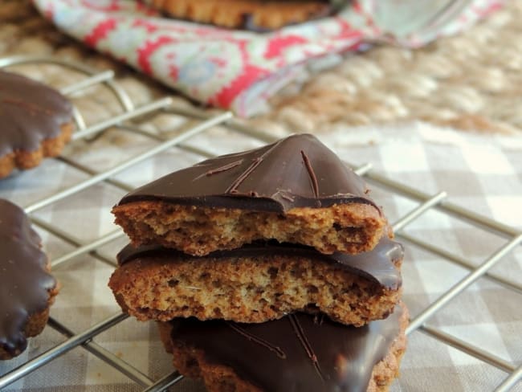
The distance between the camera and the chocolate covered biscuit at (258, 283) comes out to 9.6 inches.
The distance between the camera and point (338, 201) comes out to 9.2 inches.
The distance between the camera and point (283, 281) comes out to 9.5 inches.
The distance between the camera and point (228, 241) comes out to 9.4 inches.
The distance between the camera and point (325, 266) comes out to 9.5 inches.
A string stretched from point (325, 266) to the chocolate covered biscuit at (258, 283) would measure 0.6 inches.
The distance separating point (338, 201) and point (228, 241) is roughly 1.0 inches.
